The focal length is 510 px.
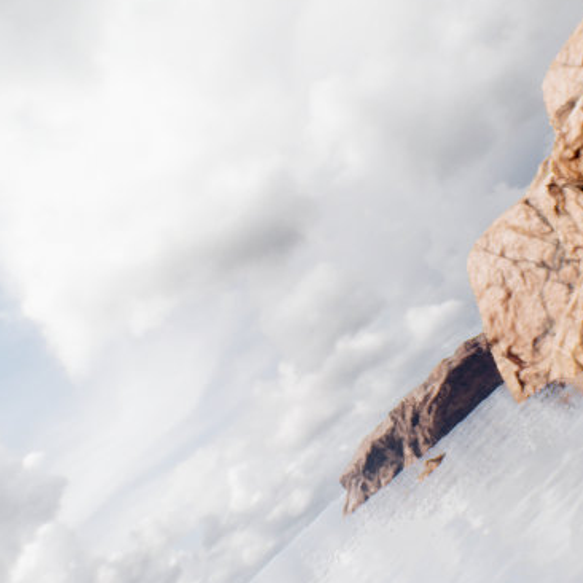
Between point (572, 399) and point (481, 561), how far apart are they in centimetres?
3068

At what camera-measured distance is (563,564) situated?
32.5 metres

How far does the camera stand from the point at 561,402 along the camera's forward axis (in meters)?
69.5

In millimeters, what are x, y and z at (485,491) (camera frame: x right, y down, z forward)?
(22286, 22525, 62302)

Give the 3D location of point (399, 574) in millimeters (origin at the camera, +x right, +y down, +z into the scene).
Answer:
(12175, 31684, 62183)

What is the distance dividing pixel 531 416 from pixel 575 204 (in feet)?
107

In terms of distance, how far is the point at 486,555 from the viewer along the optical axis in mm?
44206

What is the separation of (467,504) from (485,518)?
11221mm

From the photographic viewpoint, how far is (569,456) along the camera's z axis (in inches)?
1903

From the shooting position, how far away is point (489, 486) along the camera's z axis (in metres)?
62.4

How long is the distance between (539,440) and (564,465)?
15678 millimetres

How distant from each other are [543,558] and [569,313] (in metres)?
53.0

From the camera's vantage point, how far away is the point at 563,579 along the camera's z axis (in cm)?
3110

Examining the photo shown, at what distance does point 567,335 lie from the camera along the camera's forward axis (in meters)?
77.3

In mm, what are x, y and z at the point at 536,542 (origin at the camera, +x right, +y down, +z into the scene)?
(17168, 17297, 38446)

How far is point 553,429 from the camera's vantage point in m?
61.0

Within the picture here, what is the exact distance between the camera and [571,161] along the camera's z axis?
75.2 metres
